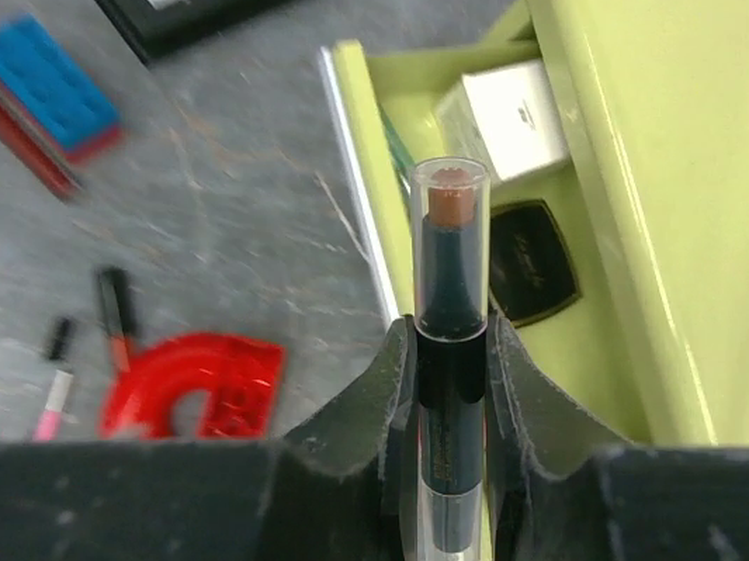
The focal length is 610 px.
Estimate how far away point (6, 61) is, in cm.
29.8
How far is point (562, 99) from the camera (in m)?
0.300
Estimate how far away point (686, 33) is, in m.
0.295
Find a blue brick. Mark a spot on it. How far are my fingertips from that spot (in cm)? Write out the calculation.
Where the fingertips would meet: at (455, 330), depth ≈ 15.0 cm
Blue brick: at (33, 66), depth ≈ 30.3 cm
Forward = object depth - fingertip depth = 30.3 - 15.0 = 15.3 cm
Right of the fingertips ≈ -21.4 cm
Down from the fingertips ≈ -11.5 cm
Straight-line distance = √(forward² + right² + down²) = √(15.3² + (-21.4)² + (-11.5)²) = 28.7 cm
